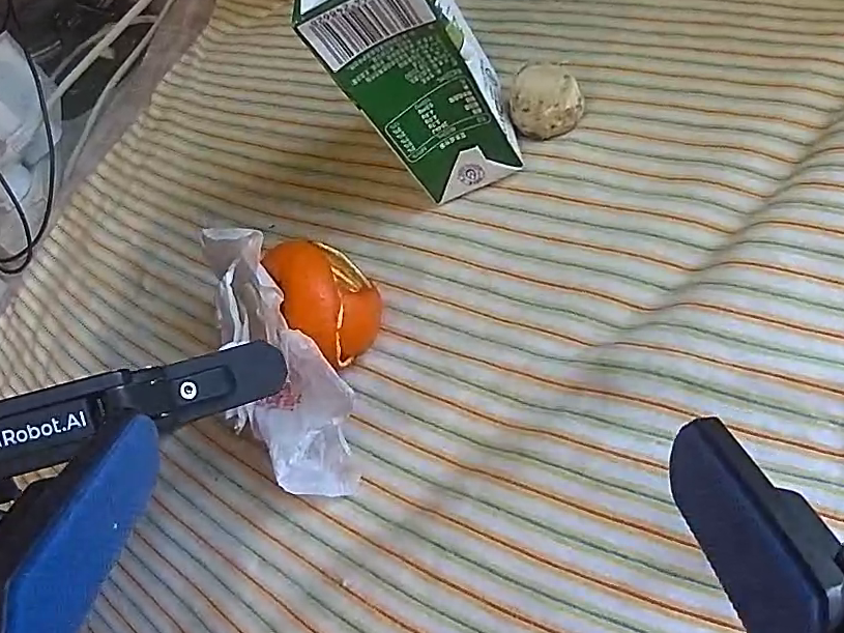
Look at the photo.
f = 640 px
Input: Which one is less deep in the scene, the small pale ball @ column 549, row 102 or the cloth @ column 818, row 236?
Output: The cloth.
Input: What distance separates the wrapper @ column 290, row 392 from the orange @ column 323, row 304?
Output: 3 cm.
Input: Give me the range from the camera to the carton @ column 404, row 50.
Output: 21 cm.
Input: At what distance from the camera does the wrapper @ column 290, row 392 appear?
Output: 20 cm.
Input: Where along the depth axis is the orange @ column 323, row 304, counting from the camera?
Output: 21 cm.
